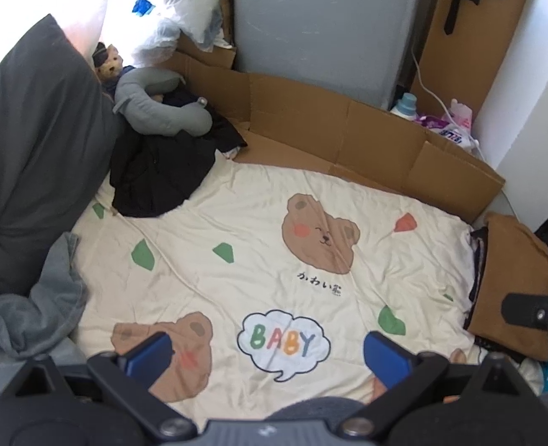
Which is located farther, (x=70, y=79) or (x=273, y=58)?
(x=273, y=58)

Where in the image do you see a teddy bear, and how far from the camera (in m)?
[109,65], 0.695 m

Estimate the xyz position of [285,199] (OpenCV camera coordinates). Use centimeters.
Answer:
(3.0, -6.1, 78.1)

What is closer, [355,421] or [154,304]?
[355,421]

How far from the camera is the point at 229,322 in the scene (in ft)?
1.92

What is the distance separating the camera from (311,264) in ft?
2.22

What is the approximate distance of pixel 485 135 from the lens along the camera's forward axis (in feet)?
2.42

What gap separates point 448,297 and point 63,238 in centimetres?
94.9

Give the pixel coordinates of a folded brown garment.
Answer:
(515, 286)

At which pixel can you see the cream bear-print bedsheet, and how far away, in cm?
[254,234], 71.7 cm

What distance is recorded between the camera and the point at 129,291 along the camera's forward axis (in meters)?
0.60

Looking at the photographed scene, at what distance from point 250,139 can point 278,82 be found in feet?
0.71

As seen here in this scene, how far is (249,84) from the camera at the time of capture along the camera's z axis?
84.9 centimetres

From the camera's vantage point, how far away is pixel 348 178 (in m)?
0.87

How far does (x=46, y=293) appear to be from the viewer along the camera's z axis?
0.54m

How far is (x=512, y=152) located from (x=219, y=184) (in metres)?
0.76

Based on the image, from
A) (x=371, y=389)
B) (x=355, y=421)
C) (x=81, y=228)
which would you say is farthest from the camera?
(x=81, y=228)

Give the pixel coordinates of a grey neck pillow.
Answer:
(162, 100)

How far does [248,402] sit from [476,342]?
20.35 inches

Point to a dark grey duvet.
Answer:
(15, 155)

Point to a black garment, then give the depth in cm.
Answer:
(162, 173), 73.1 cm

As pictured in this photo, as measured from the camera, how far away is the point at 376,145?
791 mm

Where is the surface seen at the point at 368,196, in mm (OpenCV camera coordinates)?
(257, -75, 812)
